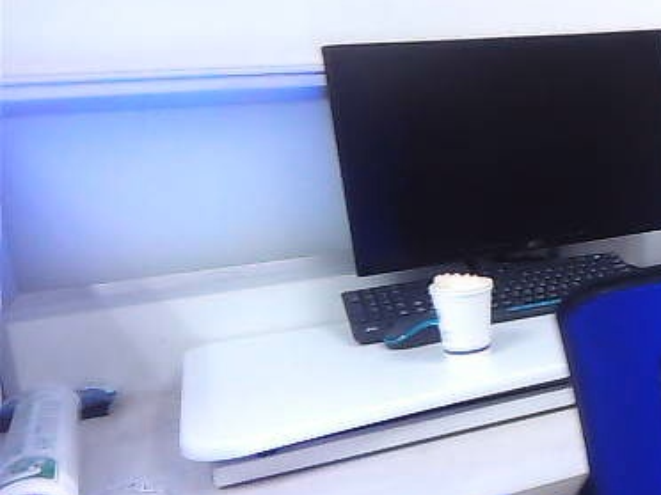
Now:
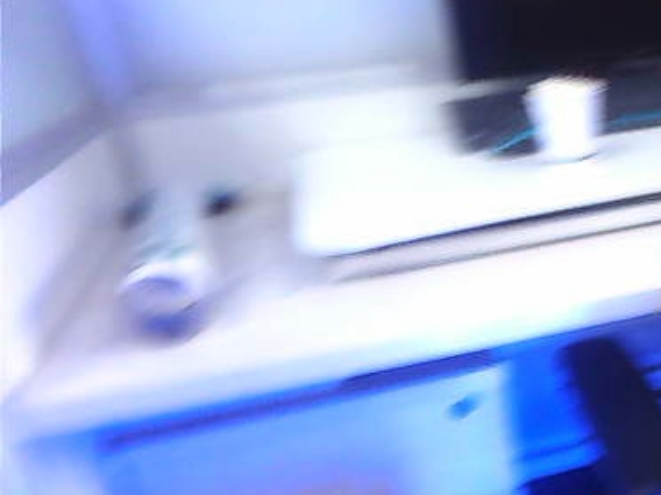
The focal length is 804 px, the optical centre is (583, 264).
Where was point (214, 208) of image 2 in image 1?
[96, 409]
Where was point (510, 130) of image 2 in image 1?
[408, 321]
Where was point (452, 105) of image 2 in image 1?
[351, 295]
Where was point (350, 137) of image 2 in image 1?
[245, 330]
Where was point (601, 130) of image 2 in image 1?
[495, 320]
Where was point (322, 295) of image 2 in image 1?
out of view
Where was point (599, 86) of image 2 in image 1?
[496, 275]
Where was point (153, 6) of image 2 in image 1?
[47, 207]
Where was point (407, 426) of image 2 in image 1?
out of view
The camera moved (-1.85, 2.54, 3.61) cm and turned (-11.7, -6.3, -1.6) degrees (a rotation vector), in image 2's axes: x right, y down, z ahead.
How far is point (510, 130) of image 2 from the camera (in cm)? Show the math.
Match in image 1: (408, 321)
Lens distortion: small
Corrected for the turn = (408, 321) rotated by (11.7, 6.3, 1.6) degrees = (499, 153)
Disparity in y = 153 − 130 = 23 px
Pixels from centre = 153 − 264 = -111 px
Depth = (focal length × move down − pixels from centre × move ahead) / disparity = (804 × 2.54 − (-111) × 3.61) / 23 = (2042.16 − (-400.71)) / 23 = 2442.87 / 23 = 106.2 cm
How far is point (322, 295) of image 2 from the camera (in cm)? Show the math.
Match in image 1: out of view, so can't triangulate
Estimated depth ≈ 79.5 cm
